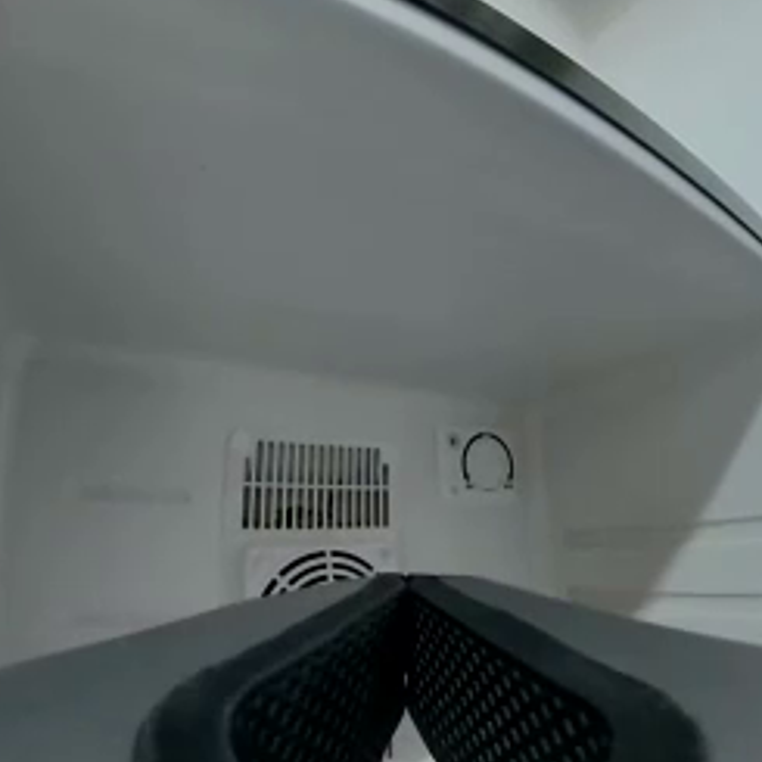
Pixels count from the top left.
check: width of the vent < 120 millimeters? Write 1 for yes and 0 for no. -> 1
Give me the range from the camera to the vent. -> 253 millimeters
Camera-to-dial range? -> 314 millimeters
